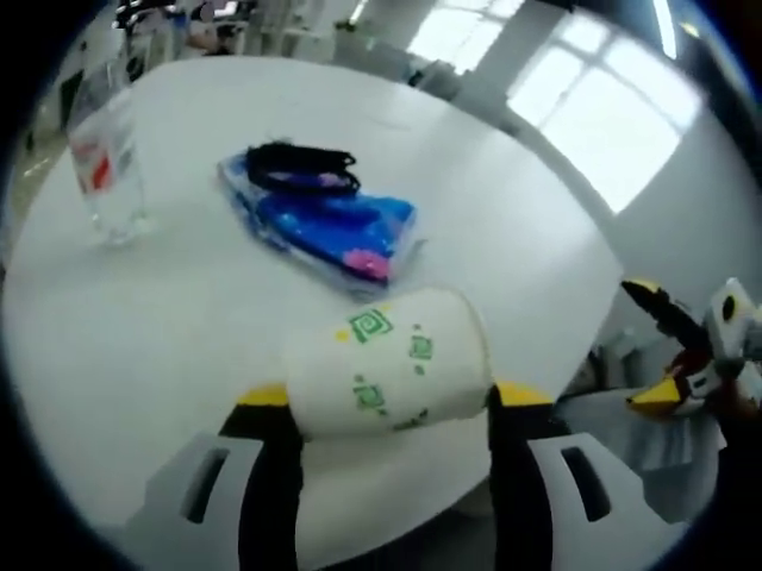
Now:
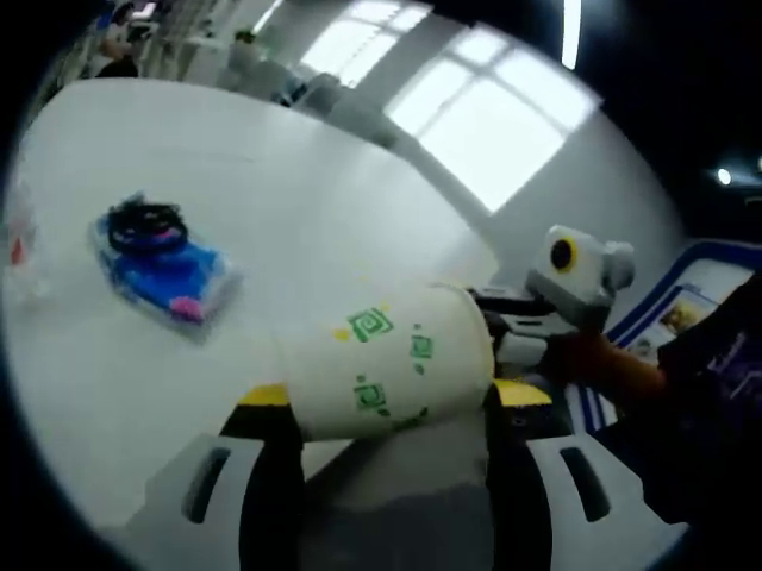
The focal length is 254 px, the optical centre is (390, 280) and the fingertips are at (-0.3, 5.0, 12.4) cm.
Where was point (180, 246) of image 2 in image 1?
[350, 194]
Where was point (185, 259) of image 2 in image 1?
[361, 208]
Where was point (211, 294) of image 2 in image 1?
[404, 250]
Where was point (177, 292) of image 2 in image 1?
[353, 244]
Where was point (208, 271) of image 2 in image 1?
[399, 224]
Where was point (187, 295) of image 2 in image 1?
[368, 249]
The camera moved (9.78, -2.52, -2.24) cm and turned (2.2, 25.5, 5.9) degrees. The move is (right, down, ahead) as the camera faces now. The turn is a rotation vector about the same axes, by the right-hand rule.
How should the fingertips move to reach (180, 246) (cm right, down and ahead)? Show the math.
Same point in image 1: (350, 194)
Lens distortion: too large to triangulate
Depth by eye: about 20.7 cm
Right of the camera: about -23.3 cm
Down from the camera: about -3.7 cm
From the fingertips = (right, down, depth) - fingertips = (-23.3, -3.7, 20.7) - (-0.3, 5.0, 12.4) = (-23.0, -8.7, 8.3) cm
Would closing now pinch that exact spot? no
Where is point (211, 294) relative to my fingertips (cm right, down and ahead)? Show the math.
Same point in image 1: (404, 250)
Lens distortion: too large to triangulate
Depth by eye: about 21.1 cm
Right of the camera: about -18.3 cm
Down from the camera: about 1.4 cm
From the fingertips = (right, down, depth) - fingertips = (-18.3, 1.4, 21.1) - (-0.3, 5.0, 12.4) = (-18.0, -3.6, 8.7) cm
Would closing now pinch that exact spot? no
